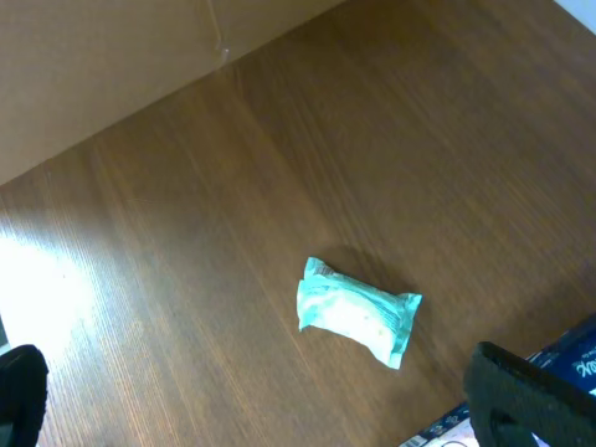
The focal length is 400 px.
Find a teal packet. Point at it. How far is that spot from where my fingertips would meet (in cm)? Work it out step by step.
Where the fingertips would meet: pixel (267, 367), depth ≈ 9.5 cm
Teal packet: pixel (347, 308), depth ≈ 39.0 cm
Ahead = object depth − fingertip depth = 39.0 − 9.5 = 29.5 cm
Right of the fingertips ≈ 7.4 cm
Down from the fingertips ≈ 4.7 cm
Total distance = √(ahead² + right² + down²) = √(29.5² + 7.4² + 4.7²) = 30.8 cm
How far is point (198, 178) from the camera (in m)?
0.500
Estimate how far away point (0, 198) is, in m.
0.522
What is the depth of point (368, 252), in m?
0.445
